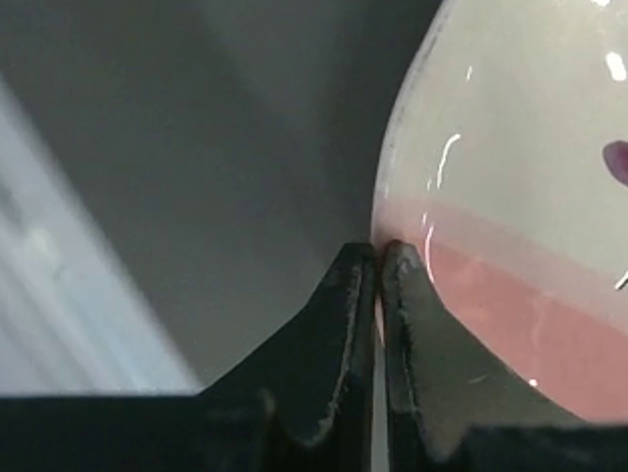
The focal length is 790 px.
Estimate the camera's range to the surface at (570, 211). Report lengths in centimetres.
15.0cm

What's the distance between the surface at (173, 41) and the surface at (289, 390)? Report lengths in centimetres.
8.9cm

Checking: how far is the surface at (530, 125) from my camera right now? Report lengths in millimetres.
142mm

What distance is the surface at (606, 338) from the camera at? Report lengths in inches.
6.4in

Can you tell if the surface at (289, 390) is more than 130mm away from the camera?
No

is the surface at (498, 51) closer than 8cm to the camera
No

